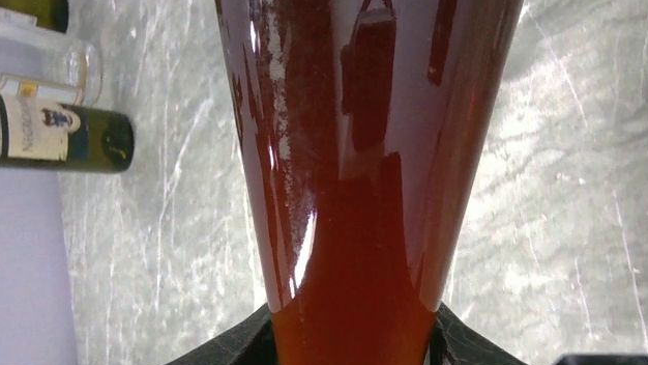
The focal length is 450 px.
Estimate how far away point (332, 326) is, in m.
0.095
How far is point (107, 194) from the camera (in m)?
0.577
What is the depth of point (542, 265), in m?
0.222
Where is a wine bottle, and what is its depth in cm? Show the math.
Pixel: (0, 131)
Edges: (28, 167), (34, 99)
Span in the image = sqrt((34 - 28)**2 + (167 - 99)**2) = 68 px
Physical span ~ 6.8 cm
Depth = focal length * physical span / span in the image = 450 * 6.8 / 68 = 45.0 cm
